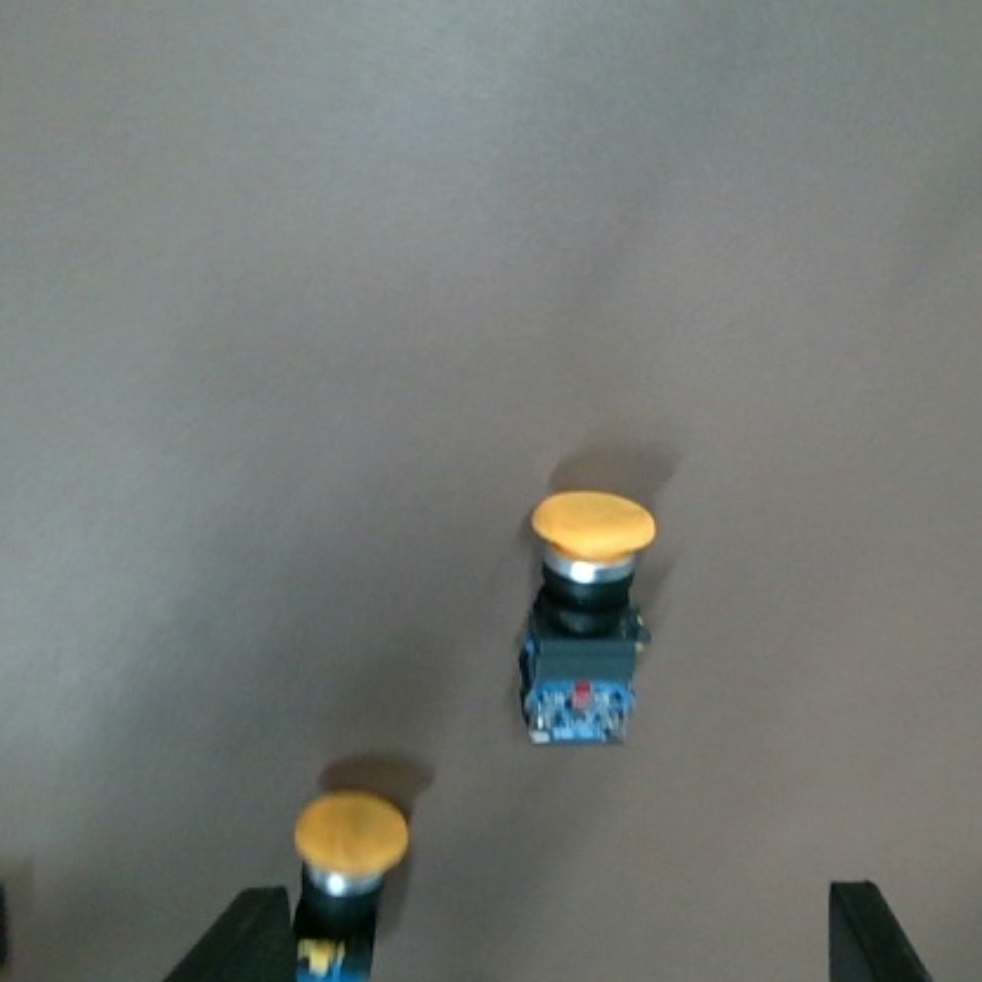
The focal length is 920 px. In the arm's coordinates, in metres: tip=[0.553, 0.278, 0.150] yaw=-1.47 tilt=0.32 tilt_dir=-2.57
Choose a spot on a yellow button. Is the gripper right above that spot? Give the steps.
Yellow button: at (586, 525)
Spot straight below the gripper: (512, 566)
Offset right in the image ≈ 0.022 m
Offset up in the image ≈ 0.022 m
Image right, in the arm's axes = (cos(yaw), sin(yaw)) = (cos(-1.47), sin(-1.47)) = (0.101, -0.995)
Image up, in the arm's axes = (-sin(yaw), cos(yaw)) = (0.995, 0.101)
Move = offset right · image right + offset up · image up = 0.022 · (0.101, -0.995) + 0.022 · (0.995, 0.101) = (0.024, -0.020) m
Goal = tip + move = (0.553, 0.278) + (0.024, -0.020) = (0.577, 0.258) m
Distance to move = √(0.024² + (-0.020)²) = 0.031 m
Lined up (within 0.02 m)? 0.031 ≥ 0.02, so no
